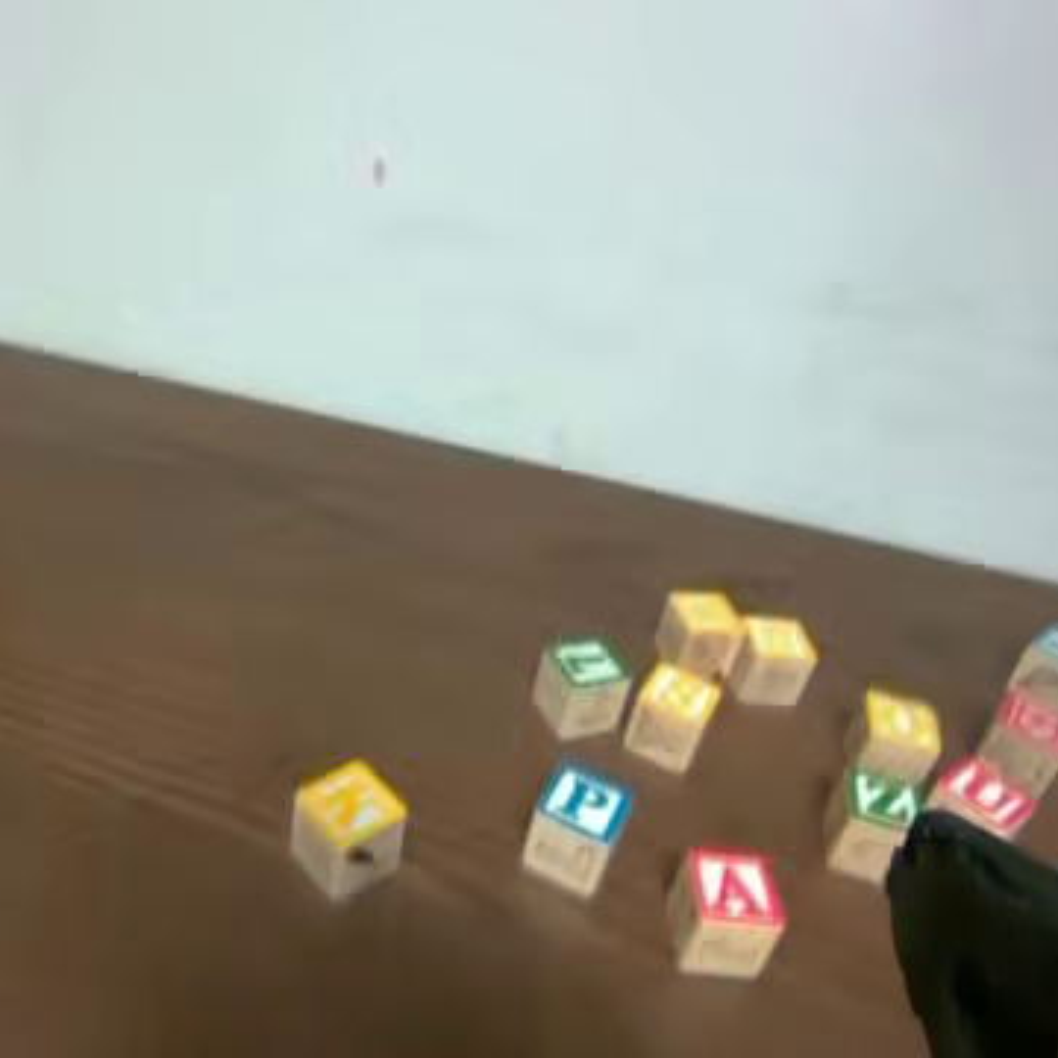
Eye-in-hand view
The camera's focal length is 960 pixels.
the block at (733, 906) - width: 39 millimeters.
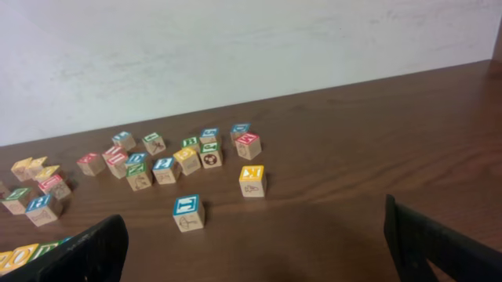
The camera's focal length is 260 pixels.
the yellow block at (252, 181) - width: 32 millimeters.
